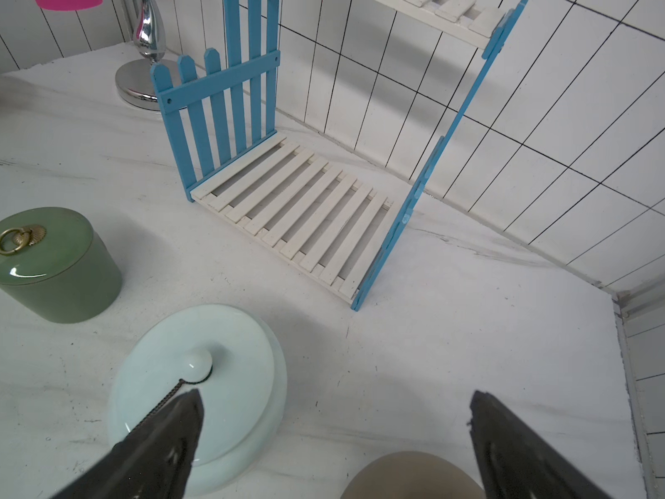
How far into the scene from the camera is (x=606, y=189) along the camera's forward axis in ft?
1.428

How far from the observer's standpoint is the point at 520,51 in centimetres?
39.4

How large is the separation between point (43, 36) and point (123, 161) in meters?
0.378

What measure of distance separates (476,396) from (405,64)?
0.522m

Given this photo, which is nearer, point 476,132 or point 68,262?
point 68,262

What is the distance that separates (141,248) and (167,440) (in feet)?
1.163

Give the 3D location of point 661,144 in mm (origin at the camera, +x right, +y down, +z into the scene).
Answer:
(442, -131, 369)

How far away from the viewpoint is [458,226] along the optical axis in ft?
1.691

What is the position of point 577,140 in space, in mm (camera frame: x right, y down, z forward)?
(365, -151, 410)

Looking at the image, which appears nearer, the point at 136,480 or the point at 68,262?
the point at 136,480

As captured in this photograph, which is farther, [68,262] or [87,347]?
[87,347]

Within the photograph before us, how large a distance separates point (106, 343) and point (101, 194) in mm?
214

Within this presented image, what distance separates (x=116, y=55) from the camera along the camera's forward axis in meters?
0.611

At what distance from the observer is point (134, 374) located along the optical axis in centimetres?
18.3

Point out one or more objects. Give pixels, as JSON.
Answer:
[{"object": "tan canister", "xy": [410, 475]}]

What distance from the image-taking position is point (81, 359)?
0.281 meters

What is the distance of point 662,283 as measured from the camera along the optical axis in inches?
18.30

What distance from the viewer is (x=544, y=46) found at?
0.378 meters
